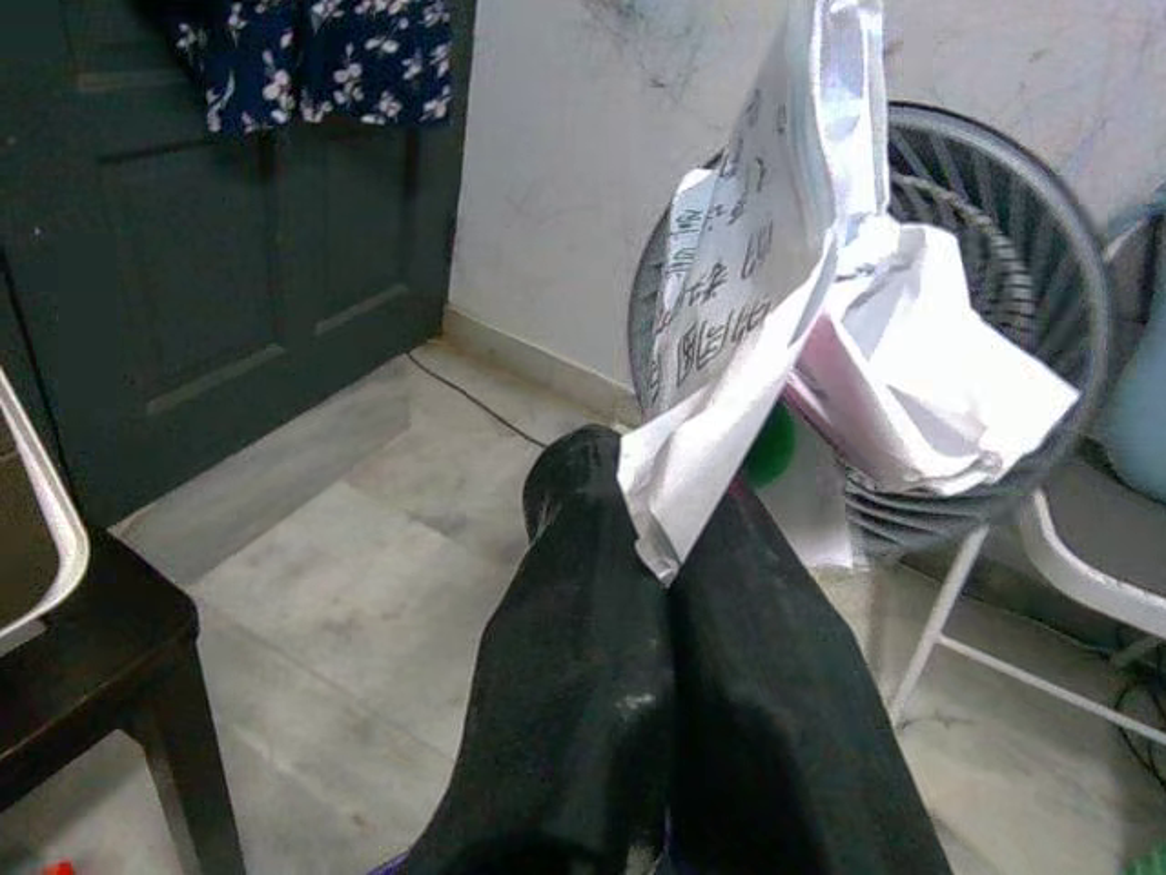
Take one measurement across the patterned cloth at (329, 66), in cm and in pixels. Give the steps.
True size ≈ 34.5 cm
Endpoints: (188, 66), (449, 66)
Apparent size = 449 - 188 = 261 px
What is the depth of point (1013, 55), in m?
0.920
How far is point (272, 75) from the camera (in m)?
0.863
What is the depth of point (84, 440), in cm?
92.1
